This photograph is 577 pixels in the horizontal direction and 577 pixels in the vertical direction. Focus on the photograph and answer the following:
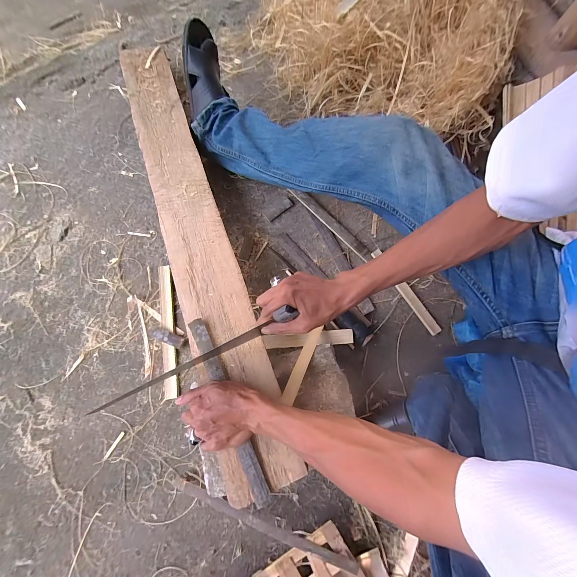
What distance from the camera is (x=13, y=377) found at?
0.59m

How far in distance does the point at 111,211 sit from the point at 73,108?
34.9cm

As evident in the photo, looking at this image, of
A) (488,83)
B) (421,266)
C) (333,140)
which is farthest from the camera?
(488,83)

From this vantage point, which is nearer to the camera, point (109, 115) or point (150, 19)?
point (109, 115)

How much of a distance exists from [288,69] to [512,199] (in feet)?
2.34

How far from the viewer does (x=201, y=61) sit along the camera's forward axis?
58.2 centimetres

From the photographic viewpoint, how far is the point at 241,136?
0.61m

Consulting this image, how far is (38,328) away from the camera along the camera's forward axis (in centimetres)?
61.6

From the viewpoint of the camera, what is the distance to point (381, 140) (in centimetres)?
45.1

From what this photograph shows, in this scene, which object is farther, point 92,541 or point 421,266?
point 92,541

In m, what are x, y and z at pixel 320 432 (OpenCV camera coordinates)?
(0.036, 0.163, 0.300)

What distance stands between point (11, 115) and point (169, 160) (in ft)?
1.83

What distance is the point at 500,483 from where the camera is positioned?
0.573 ft

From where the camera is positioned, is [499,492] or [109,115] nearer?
[499,492]

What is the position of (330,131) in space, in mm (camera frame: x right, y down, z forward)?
(80, -299, 508)

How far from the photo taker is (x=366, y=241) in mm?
658

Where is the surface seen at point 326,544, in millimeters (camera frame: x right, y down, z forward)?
(67, 459, 478)

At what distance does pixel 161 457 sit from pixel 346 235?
0.63m

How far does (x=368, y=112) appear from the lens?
2.258 feet

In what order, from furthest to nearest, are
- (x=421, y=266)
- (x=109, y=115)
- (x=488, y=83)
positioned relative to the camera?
(x=109, y=115)
(x=488, y=83)
(x=421, y=266)

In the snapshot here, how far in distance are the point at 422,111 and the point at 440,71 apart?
81 mm

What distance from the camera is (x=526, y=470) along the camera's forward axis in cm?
18.0

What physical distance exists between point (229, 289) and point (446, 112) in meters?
0.62
